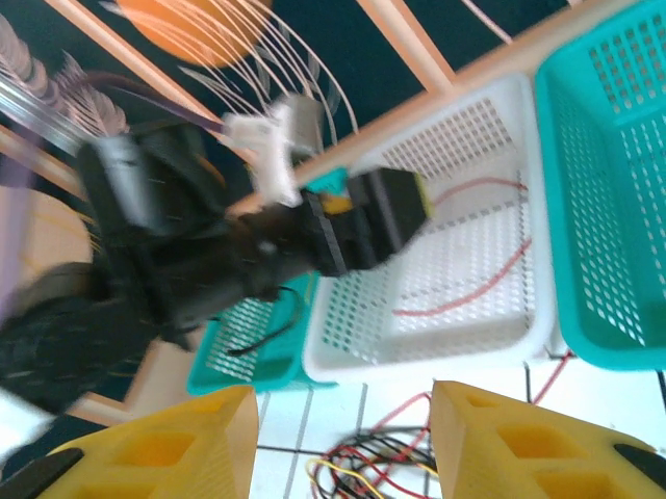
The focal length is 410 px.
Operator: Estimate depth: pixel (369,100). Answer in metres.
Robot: Pixel (369,100) appears at a camera distance of 0.592 metres.
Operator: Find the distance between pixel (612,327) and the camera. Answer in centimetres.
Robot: Pixel (612,327) lies at roughly 29.2 centimetres from the camera.
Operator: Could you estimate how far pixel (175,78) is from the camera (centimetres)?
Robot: The estimated depth of pixel (175,78) from the camera is 63.3 centimetres.
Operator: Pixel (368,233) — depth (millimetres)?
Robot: Pixel (368,233) is at a depth of 273 millimetres.
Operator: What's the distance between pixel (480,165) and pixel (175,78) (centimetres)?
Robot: The estimated distance from pixel (175,78) to pixel (480,165) is 47.6 centimetres.
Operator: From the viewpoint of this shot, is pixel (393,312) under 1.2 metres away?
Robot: Yes
